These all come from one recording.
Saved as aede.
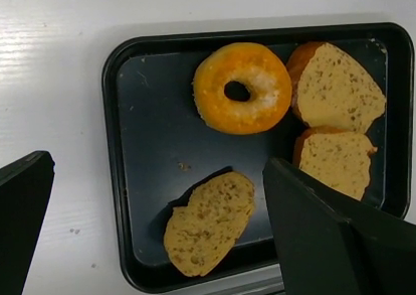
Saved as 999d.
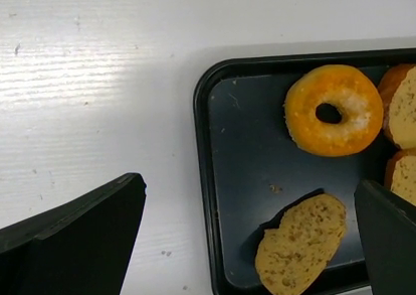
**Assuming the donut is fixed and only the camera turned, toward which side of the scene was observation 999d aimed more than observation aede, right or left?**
Left.

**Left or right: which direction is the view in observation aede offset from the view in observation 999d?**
Right.

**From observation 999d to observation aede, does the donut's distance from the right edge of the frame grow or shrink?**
Grow.

